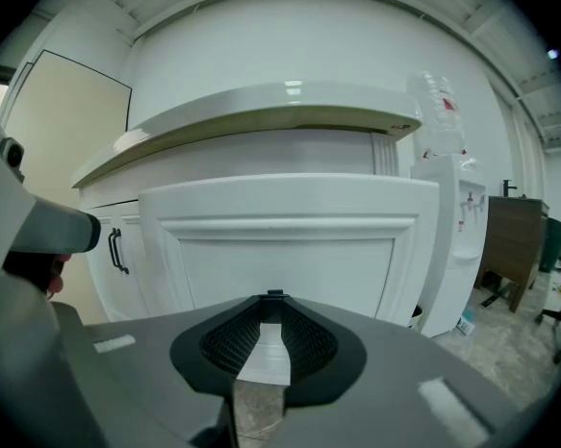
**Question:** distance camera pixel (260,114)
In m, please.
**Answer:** around 0.168 meters

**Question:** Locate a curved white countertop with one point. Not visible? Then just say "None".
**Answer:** (256,106)

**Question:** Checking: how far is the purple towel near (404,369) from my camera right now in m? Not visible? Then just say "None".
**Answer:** None

